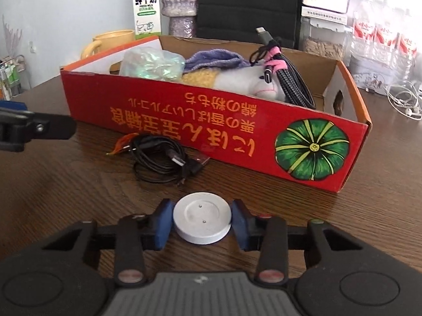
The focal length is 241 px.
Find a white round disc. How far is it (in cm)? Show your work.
Pixel: (202, 218)
Edges: (201, 192), (203, 245)
Apparent span = sqrt((203 - 201)**2 + (245 - 192)**2) = 53 px
Physical span ~ 3.4 cm
Distance = focal length * physical span / apparent span = 241 * 3.4 / 53 = 15.5 cm
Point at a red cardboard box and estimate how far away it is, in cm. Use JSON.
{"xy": [201, 123], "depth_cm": 20.0}
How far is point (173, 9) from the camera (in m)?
0.557
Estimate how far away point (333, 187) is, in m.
0.181
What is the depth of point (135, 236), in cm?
7.7
